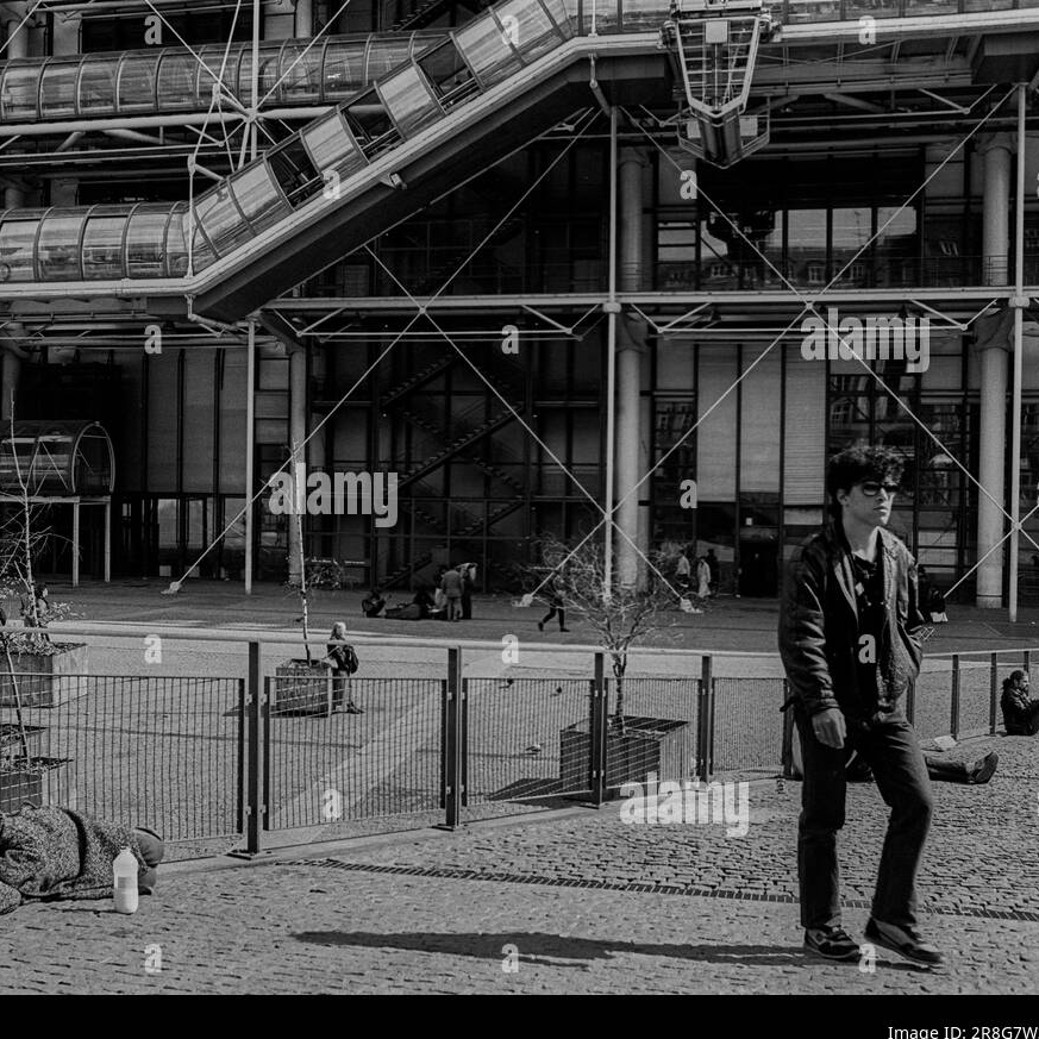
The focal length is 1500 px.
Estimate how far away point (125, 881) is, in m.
6.730
